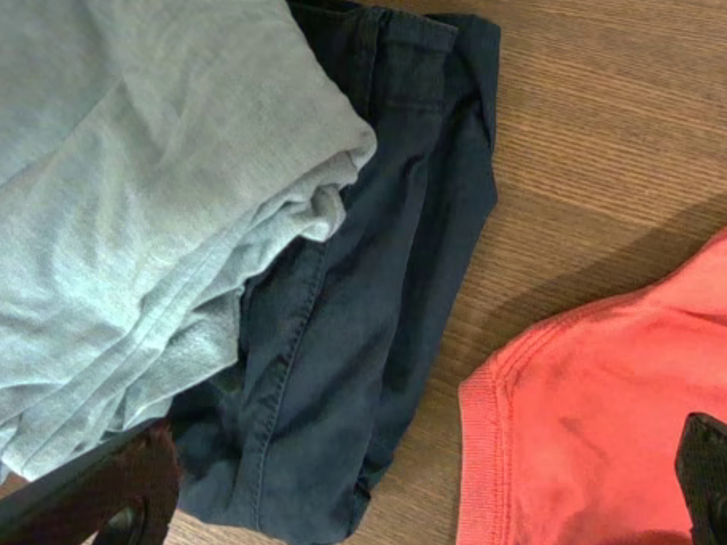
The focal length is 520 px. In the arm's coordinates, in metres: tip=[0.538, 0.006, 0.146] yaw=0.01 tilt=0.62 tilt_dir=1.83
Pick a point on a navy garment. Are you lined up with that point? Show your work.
Navy garment: at (290, 427)
Going straight down, the gripper lands at: (484, 380)
Offset right in the picture ≈ -0.075 m
Offset up in the picture ≈ -0.017 m
Picture right, in the arm's axes = (cos(yaw), sin(yaw)) = (cos(0.01), sin(0.01)) = (1.000, 0.010)
Picture up, in the arm's axes = (-sin(yaw), cos(yaw)) = (-0.010, 1.000)
Move = offset right × picture right + offset up × picture up = -0.075 × (1.000, 0.010) + (-0.017) × (-0.010, 1.000) = (-0.075, -0.018) m
Goal = tip + move = (0.538, 0.006) + (-0.075, -0.018) = (0.463, -0.012) m
Length of the move = √((-0.075)² + (-0.018)²) = 0.077 m
Lined up (within 0.02 m)? 0.077 ≥ 0.02, so no
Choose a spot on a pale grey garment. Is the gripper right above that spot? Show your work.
Pale grey garment: at (149, 141)
Going straight down, the gripper lands at: (484, 380)
Offset right in the picture ≈ -0.110 m
Offset up in the picture ≈ 0.086 m
Picture right, in the arm's axes = (cos(yaw), sin(yaw)) = (cos(0.01), sin(0.01)) = (1.000, 0.010)
Picture up, in the arm's axes = (-sin(yaw), cos(yaw)) = (-0.010, 1.000)
Move = offset right × picture right + offset up × picture up = -0.110 × (1.000, 0.010) + 0.086 × (-0.010, 1.000) = (-0.111, 0.085) m
Goal = tip + move = (0.538, 0.006) + (-0.111, 0.085) = (0.427, 0.091) m
Length of the move = √((-0.111)² + 0.085²) = 0.140 m
Lined up (within 0.02 m)? 0.140 ≥ 0.02, so no
